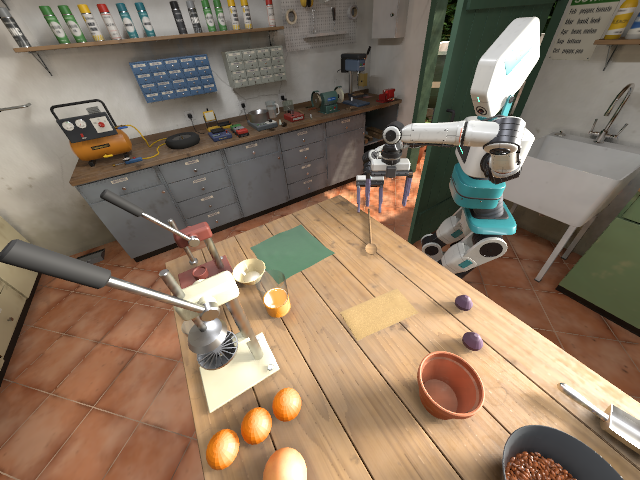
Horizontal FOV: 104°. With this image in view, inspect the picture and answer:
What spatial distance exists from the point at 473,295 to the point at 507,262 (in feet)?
5.334

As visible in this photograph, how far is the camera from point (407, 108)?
9.628 ft

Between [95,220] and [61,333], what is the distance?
3.752 ft

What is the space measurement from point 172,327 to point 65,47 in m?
2.041

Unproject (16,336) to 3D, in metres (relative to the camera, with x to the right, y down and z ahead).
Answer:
(-2.228, 0.708, 1.826)

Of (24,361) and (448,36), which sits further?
(448,36)

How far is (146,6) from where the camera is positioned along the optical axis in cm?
192.5

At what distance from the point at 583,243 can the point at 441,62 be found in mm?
2658

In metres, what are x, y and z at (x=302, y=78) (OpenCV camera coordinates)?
(-0.198, -1.823, 2.807)

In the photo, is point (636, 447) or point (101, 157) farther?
point (101, 157)

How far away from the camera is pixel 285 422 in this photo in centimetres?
58.9

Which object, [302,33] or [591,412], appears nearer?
[591,412]

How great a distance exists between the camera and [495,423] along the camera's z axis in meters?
0.560

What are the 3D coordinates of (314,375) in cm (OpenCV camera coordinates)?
(-1.5, 36.2, 66.5)

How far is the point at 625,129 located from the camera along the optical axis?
1610mm

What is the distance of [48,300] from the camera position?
82.39 inches

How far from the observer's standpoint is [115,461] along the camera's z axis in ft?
4.100

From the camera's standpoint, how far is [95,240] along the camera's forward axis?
257.5 centimetres

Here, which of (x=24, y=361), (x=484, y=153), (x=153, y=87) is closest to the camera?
(x=484, y=153)

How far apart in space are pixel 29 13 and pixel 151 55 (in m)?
0.680

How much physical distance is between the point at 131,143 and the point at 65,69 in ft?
2.059

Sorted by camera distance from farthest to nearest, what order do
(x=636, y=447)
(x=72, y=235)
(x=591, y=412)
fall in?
(x=72, y=235) > (x=591, y=412) > (x=636, y=447)

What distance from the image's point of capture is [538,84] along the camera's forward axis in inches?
74.05
